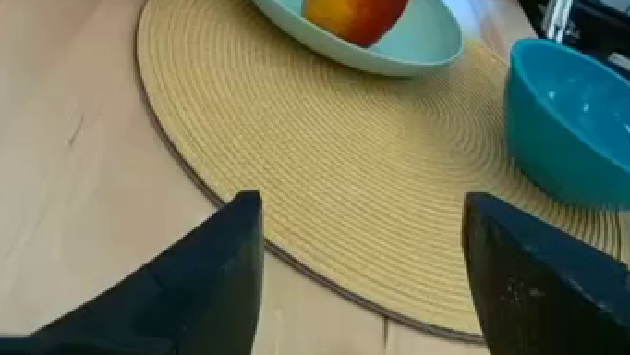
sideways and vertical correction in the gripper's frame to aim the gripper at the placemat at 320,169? The gripper should go 0.3 cm to the left and 8.9 cm down.
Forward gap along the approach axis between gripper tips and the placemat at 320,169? Looks like 20.8 cm.
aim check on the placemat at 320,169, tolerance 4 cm No
